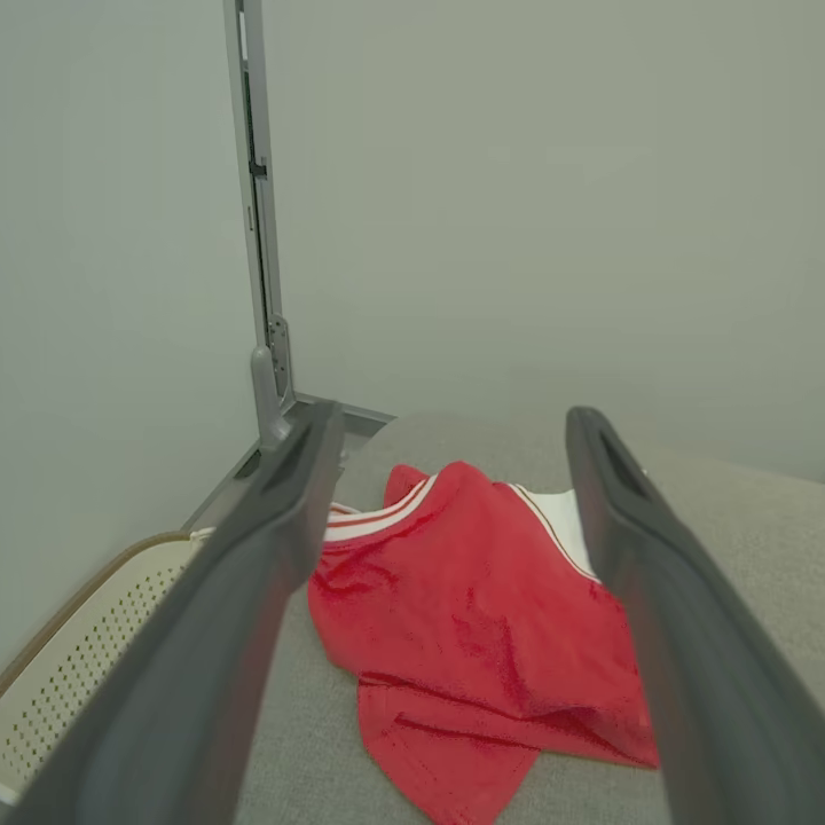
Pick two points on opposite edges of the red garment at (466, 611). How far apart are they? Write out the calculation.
True size ≈ 21.5 cm
Endpoints: (419, 472), (522, 776)
Size in the image = √((522 - 419)² + (776 - 472)²) = 321 px
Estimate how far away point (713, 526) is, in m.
0.459
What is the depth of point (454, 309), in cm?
89.9
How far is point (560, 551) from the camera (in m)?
0.403
